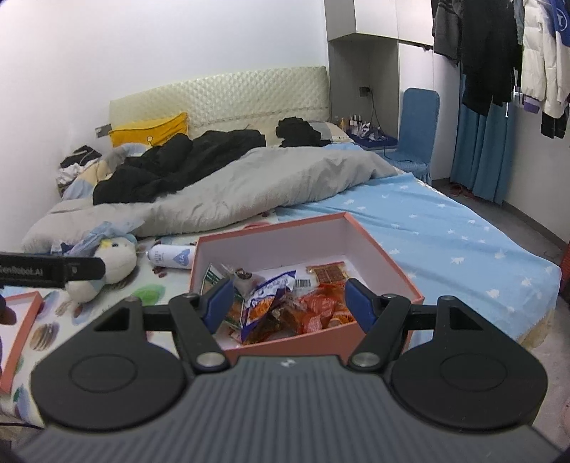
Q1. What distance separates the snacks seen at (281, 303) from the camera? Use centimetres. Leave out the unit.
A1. 46.7

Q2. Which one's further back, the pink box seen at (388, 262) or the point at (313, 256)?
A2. point at (313, 256)

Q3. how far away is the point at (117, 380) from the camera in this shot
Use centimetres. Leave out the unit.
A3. 4.2

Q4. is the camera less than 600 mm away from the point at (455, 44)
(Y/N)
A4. N

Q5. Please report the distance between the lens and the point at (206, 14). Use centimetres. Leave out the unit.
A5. 155.4

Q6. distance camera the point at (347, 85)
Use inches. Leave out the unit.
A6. 79.4

